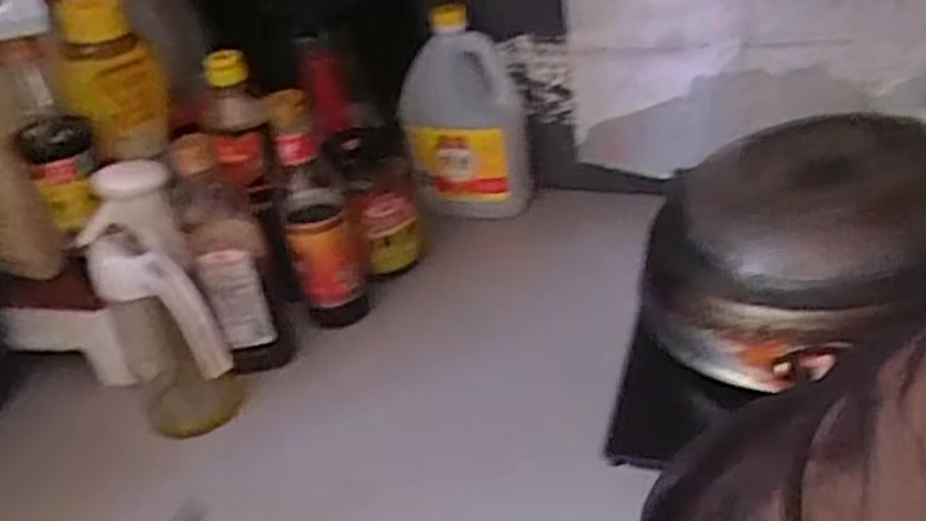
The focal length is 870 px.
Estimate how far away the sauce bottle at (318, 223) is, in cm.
86.5
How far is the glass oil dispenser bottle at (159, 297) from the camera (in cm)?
78.2
